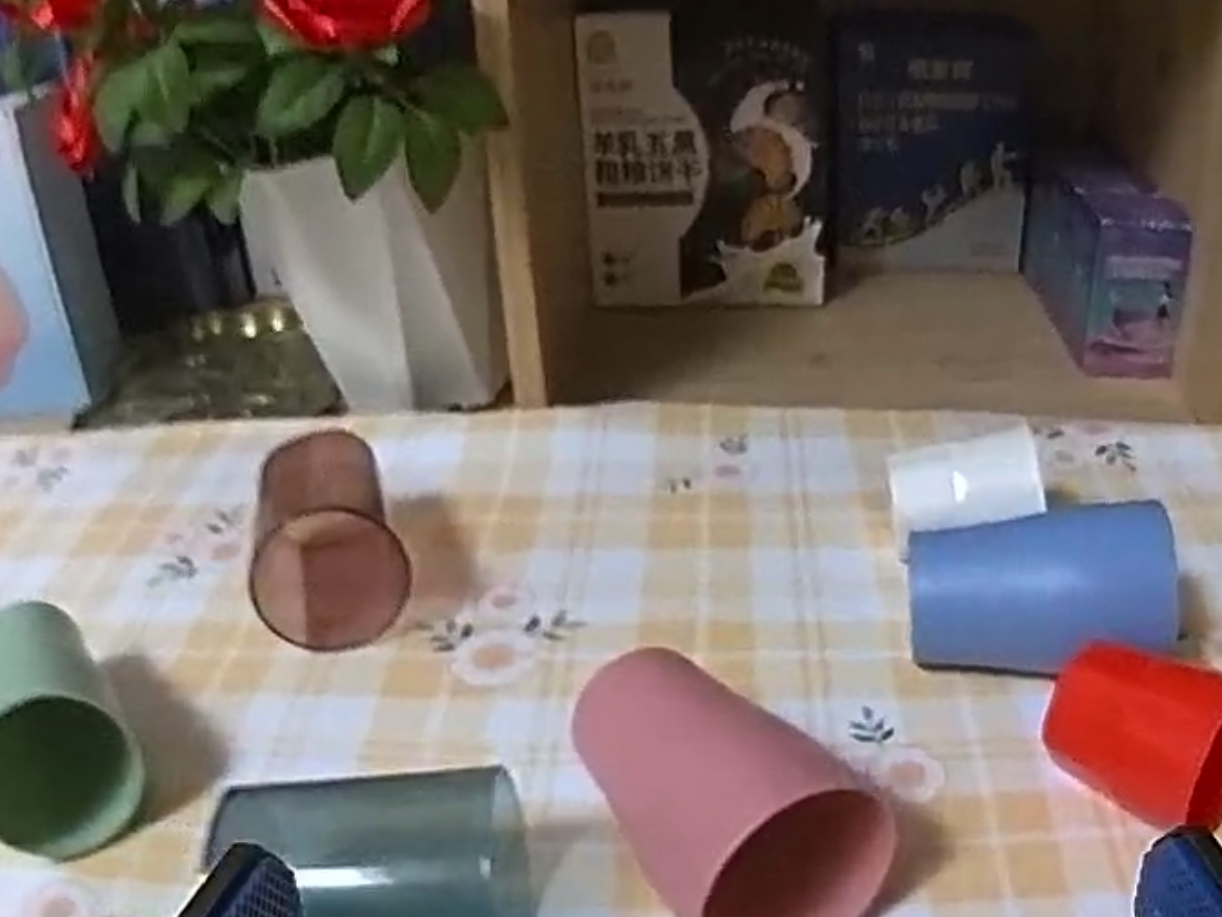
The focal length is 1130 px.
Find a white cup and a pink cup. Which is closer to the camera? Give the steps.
White cup: at (966, 473), depth ~ 48.1 cm
Pink cup: at (739, 828), depth ~ 30.2 cm
Compare the depths: 30.2 < 48.1
Closer to the camera: pink cup
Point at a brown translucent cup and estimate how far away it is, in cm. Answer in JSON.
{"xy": [324, 543], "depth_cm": 44.6}
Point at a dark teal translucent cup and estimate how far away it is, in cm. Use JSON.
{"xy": [384, 877], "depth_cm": 30.0}
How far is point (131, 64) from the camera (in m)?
0.456
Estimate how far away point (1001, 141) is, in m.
0.806
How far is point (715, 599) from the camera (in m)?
0.498
